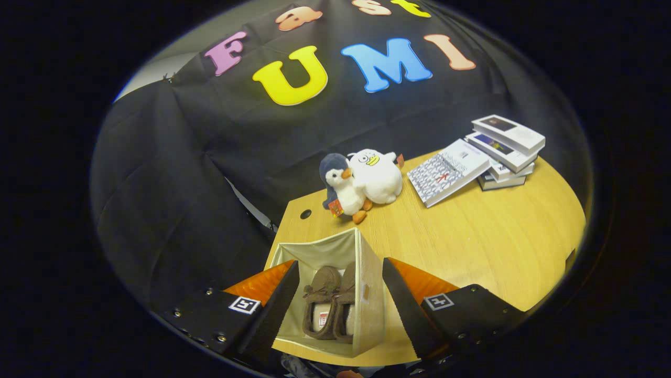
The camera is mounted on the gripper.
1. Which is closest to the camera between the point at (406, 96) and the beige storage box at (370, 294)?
the beige storage box at (370, 294)
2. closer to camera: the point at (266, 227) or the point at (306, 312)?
the point at (306, 312)
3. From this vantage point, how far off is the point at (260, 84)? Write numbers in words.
five hundred fifty-eight millimetres
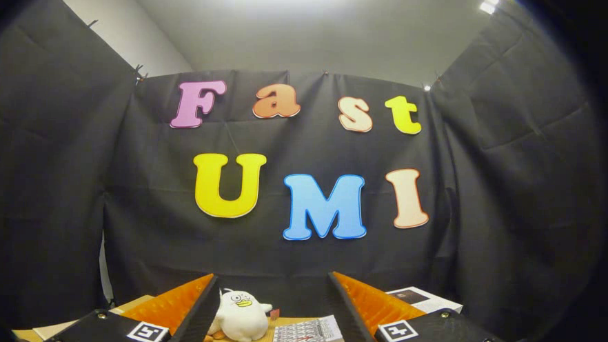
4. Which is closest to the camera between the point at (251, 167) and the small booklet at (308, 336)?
the small booklet at (308, 336)
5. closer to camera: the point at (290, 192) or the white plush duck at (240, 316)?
the white plush duck at (240, 316)
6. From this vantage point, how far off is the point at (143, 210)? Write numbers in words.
eight hundred twenty-one millimetres
